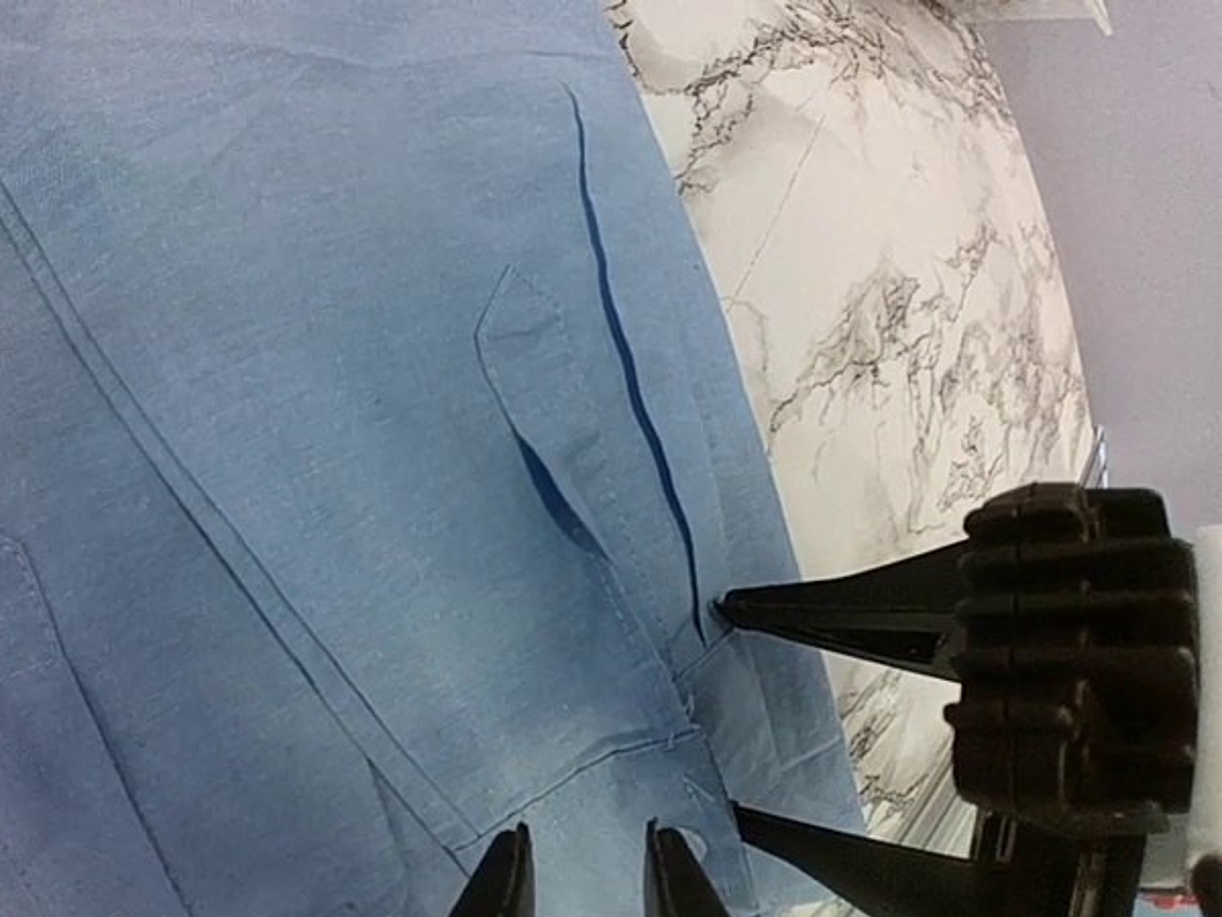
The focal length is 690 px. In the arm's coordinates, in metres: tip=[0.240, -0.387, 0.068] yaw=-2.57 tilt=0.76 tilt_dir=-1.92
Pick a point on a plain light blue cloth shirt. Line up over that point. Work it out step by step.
Plain light blue cloth shirt: pixel (347, 490)
Going straight down, the gripper lands at: (441, 760)
Gap right in the image ≈ -0.018 m
Gap up in the image ≈ 0.057 m
Image right, in the arm's axes = (cos(yaw), sin(yaw)) = (cos(-2.57), sin(-2.57)) = (-0.841, -0.541)
Image up, in the arm's axes = (-sin(yaw), cos(yaw)) = (0.541, -0.841)
Move = gap right × image right + gap up × image up = -0.018 × (-0.841, -0.541) + 0.057 × (0.541, -0.841) = (0.046, -0.038) m
Goal = tip + move = (0.240, -0.387) + (0.046, -0.038) = (0.286, -0.425) m
Length of the move = √(0.046² + (-0.038)²) = 0.060 m
Lined up before the move (within 0.02 m)? 0.060 ≥ 0.02, so no
